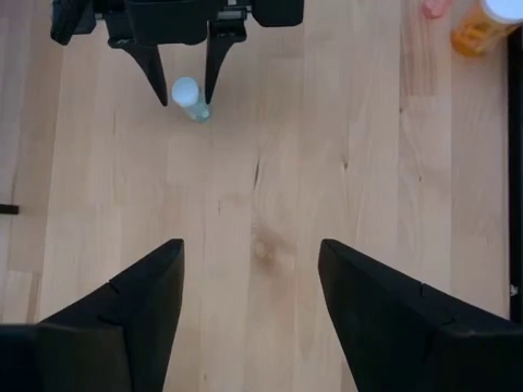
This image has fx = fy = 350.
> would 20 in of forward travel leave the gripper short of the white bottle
No.
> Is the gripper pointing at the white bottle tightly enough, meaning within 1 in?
No.
